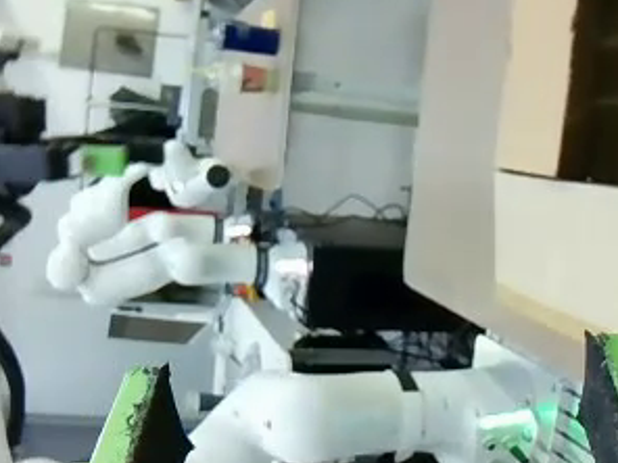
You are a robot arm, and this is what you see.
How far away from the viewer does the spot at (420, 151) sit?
108.1 cm
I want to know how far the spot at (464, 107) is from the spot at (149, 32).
547.0 cm
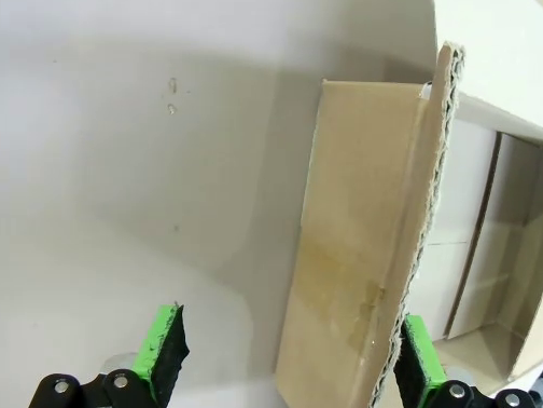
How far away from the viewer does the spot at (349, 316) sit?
20.8 cm
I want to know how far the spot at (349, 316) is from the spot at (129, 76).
19.0 cm
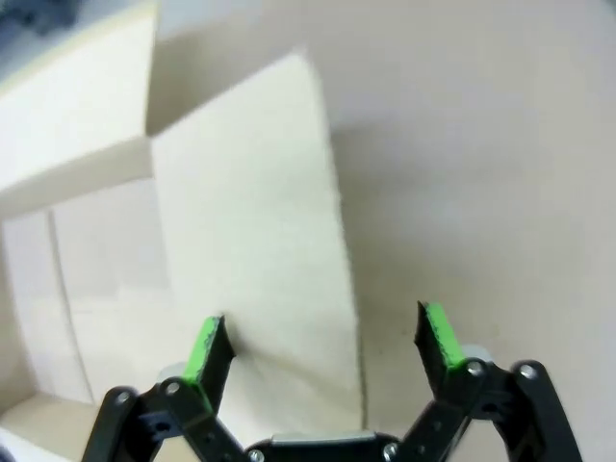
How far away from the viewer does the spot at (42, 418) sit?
28.5 cm
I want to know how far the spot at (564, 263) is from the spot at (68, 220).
46.8 cm
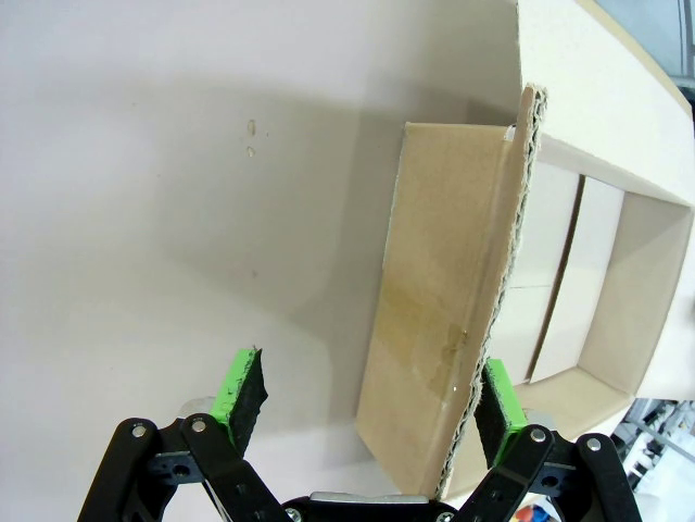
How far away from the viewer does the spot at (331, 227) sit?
26.7 cm
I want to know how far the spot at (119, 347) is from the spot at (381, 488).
30.9 cm
